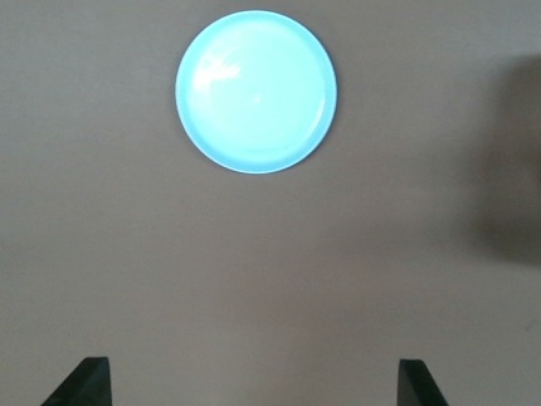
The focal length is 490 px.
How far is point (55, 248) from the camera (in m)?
0.631
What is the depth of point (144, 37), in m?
0.575
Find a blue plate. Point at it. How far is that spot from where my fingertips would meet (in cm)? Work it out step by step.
Where the fingertips would meet: at (253, 386), depth ≈ 16.4 cm
Blue plate: at (257, 78), depth ≈ 57.3 cm
Ahead = object depth - fingertip depth = 57.3 - 16.4 = 40.9 cm
Right of the fingertips ≈ -2.2 cm
Down from the fingertips ≈ -20.8 cm
Straight-line distance = √(ahead² + right² + down²) = √(40.9² + (-2.2)² + (-20.8)²) = 45.9 cm
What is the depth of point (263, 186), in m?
0.607
